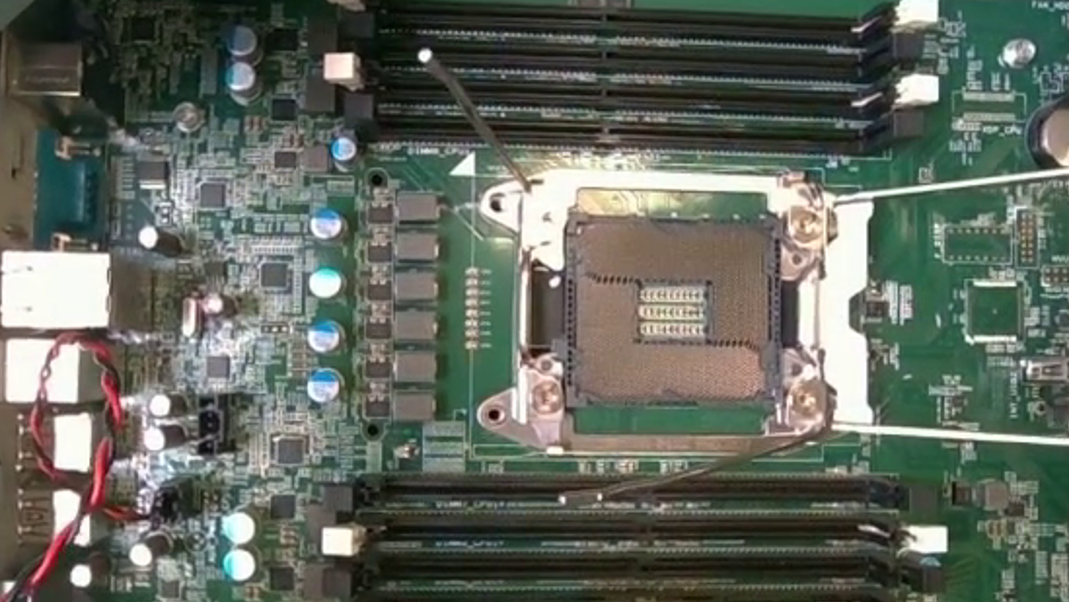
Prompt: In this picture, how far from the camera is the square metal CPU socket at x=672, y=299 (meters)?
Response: It's 0.208 m away.

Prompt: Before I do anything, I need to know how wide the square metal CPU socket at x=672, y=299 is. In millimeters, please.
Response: It's about 58 mm across.

